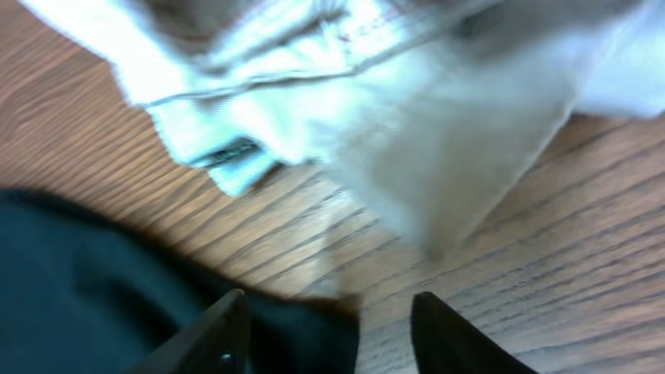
Please say distance from gripper finger tip until the black cloth at x=102, y=294. 141mm in a straight line.
